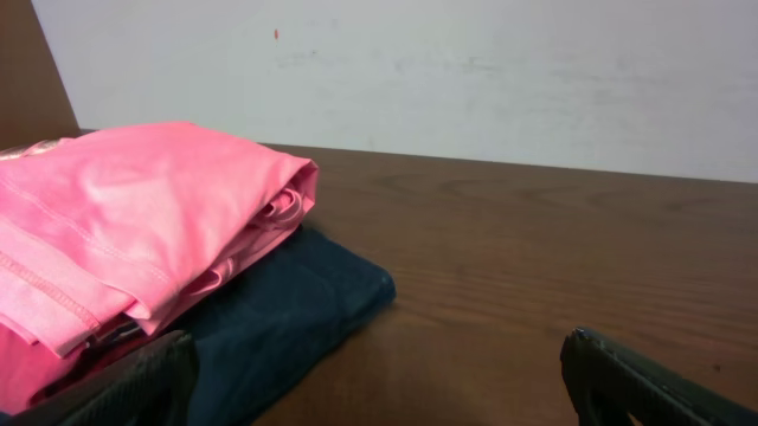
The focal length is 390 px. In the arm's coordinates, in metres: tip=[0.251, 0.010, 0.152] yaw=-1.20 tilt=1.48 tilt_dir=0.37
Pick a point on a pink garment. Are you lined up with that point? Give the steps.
Pink garment: at (146, 208)
Going straight down, the gripper lands: below the picture
Gap right in the picture ≈ -0.134 m
Gap up in the picture ≈ 0.127 m
Picture right, in the arm's axes = (cos(yaw), sin(yaw)) = (cos(-1.20), sin(-1.20)) = (0.362, -0.932)
Picture up, in the arm's axes = (-sin(yaw), cos(yaw)) = (0.932, 0.362)
Move = gap right * picture right + gap up * picture up = -0.134 * (0.362, -0.932) + 0.127 * (0.932, 0.362) = (0.070, 0.171) m
New position = tip + move = (0.251, 0.010) + (0.070, 0.171) = (0.321, 0.181) m
Length of the move = sqrt(0.070^2 + 0.171^2) = 0.185 m
Lined up (within 0.02 m)? 0.185 >= 0.02, so no
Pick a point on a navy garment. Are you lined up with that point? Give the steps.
Navy garment: at (267, 326)
Going straight down, the gripper lands: below the picture
Gap right in the picture ≈ -0.061 m
Gap up in the picture ≈ 0.100 m
Picture right, in the arm's axes = (cos(yaw), sin(yaw)) = (cos(-1.20), sin(-1.20)) = (0.362, -0.932)
Picture up, in the arm's axes = (-sin(yaw), cos(yaw)) = (0.932, 0.362)
Move = gap right * picture right + gap up * picture up = -0.061 * (0.362, -0.932) + 0.100 * (0.932, 0.362) = (0.071, 0.093) m
New position = tip + move = (0.251, 0.010) + (0.071, 0.093) = (0.322, 0.103) m
Length of the move = sqrt(0.071^2 + 0.093^2) = 0.117 m
Lined up (within 0.02 m)? 0.117 >= 0.02, so no
